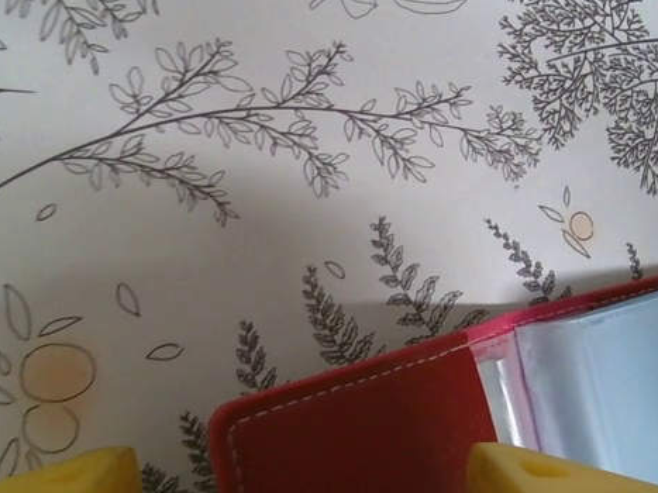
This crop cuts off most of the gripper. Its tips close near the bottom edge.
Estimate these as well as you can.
Input: The red card holder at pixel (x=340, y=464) — depth in cm?
Output: Judging by eye, the red card holder is 9.8 cm from the camera.
Input: How far to the side of the end effector does the red card holder lie in cm?
Output: The left-right offset of the red card holder with respect to the end effector is 0.6 cm to the right.
